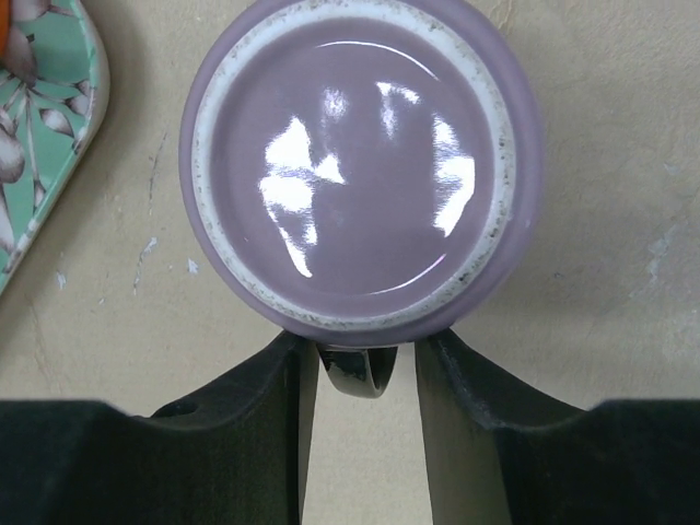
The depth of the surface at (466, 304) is 101 millimetres.
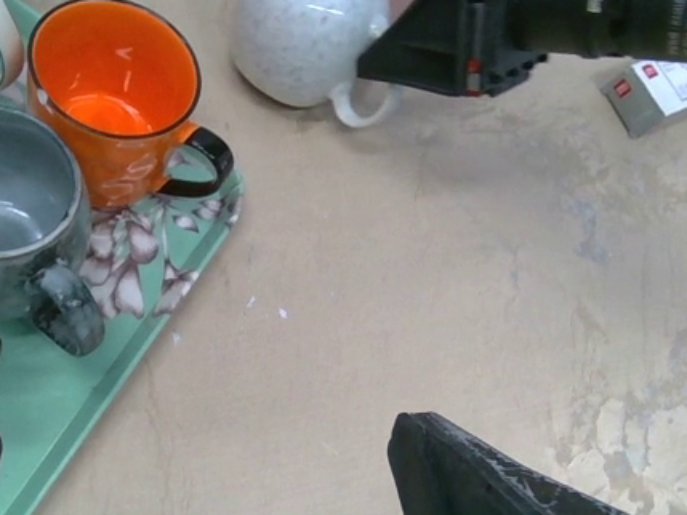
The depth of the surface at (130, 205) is 412 millimetres.
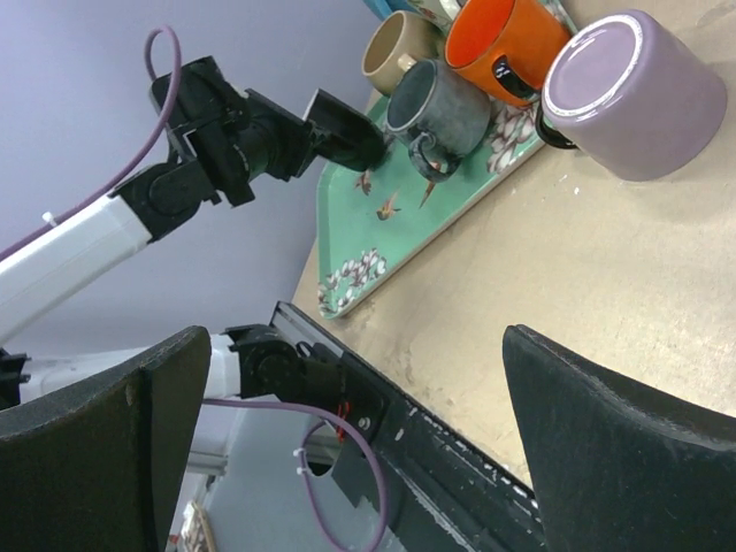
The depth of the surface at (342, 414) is 571 millimetres.
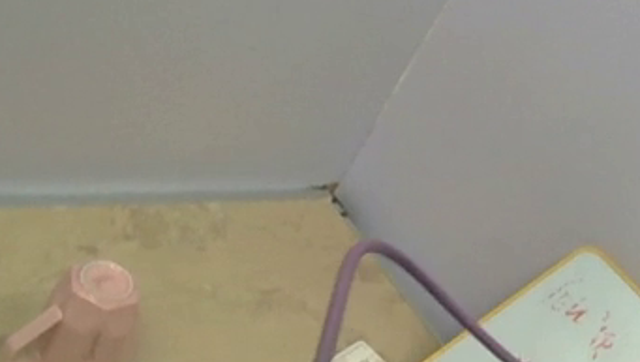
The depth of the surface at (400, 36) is 1116 millimetres.
